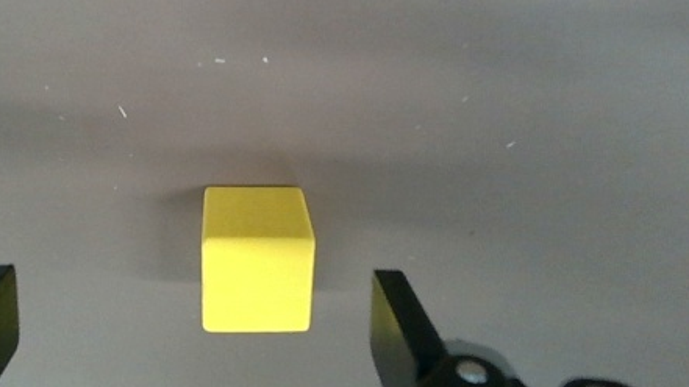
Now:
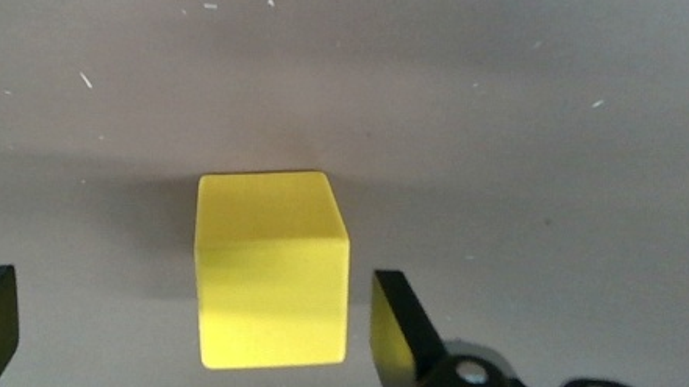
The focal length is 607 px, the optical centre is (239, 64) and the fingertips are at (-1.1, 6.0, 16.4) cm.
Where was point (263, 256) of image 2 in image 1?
[251, 251]
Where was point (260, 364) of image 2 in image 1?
[246, 330]
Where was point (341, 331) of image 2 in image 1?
[307, 308]
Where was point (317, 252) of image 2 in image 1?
[291, 248]
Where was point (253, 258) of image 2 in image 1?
[244, 252]
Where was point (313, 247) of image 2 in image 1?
[288, 245]
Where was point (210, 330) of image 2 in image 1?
[210, 304]
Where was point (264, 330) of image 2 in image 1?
[250, 305]
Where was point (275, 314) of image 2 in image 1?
[259, 293]
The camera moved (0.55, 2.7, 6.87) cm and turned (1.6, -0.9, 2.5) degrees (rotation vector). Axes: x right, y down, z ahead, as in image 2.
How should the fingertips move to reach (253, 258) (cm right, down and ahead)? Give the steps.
In image 1: (244, 252)
Lens distortion: small
Without the rotation = (244, 252) rotated by (-1.6, 0.9, -2.5) degrees = (262, 270)
Shift in y = 270 − 258 = 12 px
Pixels from centre = 270 − 64 = 206 px
Depth = (focal length × move down − pixels from centre × move ahead) ÷ shift = (607 × 2.7 − 206 × 6.87) ÷ 12 = (1638.9 − 1415.22) ÷ 12 = 223.68 ÷ 12 = 18.6 cm
Right of the camera = (x − centre x) × depth ÷ focal length = (253 − 239) × 18.6 ÷ 607 = 0.4 cm
Down from the camera = (y − centre y) × depth ÷ focal length = (258 − 64) × 18.6 ÷ 607 = 5.9 cm
From the fingertips = (right, down, depth) − fingertips = (0.4, 5.9, 18.6) − (-1.1, 6.0, 16.4) = (1.5, -0.1, 2.2) cm
Between the fingers? no
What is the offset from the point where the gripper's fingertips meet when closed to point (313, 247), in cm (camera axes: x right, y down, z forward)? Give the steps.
In image 1: (288, 245)
Lens distortion: small, but the shift is too small to rely on once the turn is undone
Depth by eye ≈ 19.1 cm
Right of the camera = (x − centre x) × depth ÷ focal length = (313 − 239) × 19.1 ÷ 607 = 2.3 cm
Down from the camera = (y − centre y) × depth ÷ focal length = (247 − 64) × 19.1 ÷ 607 = 5.8 cm
From the fingertips = (right, down, depth) − fingertips = (2.3, 5.8, 19.1) − (-1.1, 6.0, 16.4) = (3.4, -0.2, 2.7) cm
Between the fingers? no
